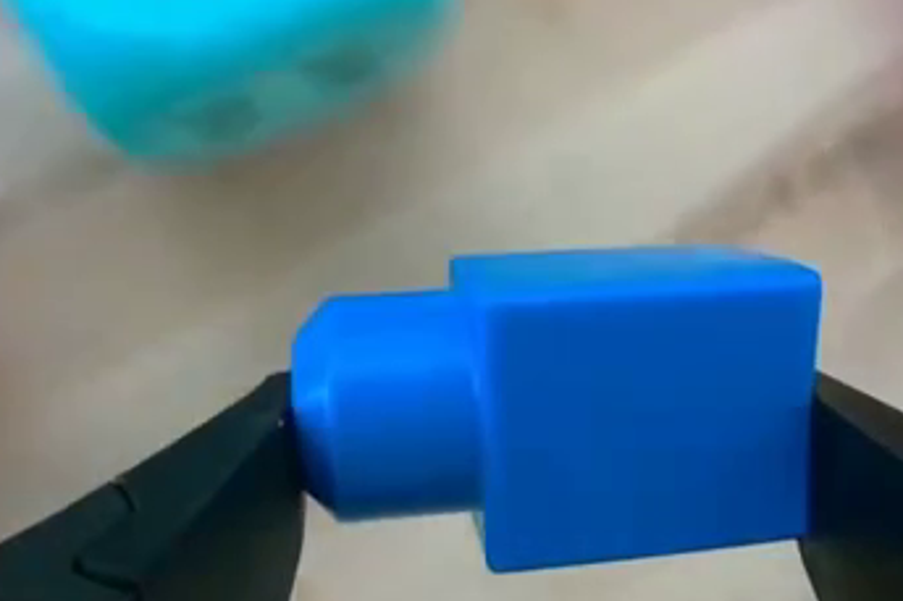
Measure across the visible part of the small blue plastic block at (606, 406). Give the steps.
Actual size ≈ 5.7 cm
Endpoints: (297, 425), (811, 395)
Size in the image = sqrt((811 - 297)^2 + (425 - 395)^2) = 515 px
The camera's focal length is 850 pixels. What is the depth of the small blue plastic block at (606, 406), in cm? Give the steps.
Depth = focal length * actual size / size in the image = 850 * 5.7 / 515 = 9.4 cm
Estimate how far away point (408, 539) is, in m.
0.23
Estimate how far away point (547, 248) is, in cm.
23.6
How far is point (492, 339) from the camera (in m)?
0.09
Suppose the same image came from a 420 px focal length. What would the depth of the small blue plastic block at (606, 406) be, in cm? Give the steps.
Depth = focal length * actual size / size in the image = 420 * 5.7 / 515 = 4.6 cm
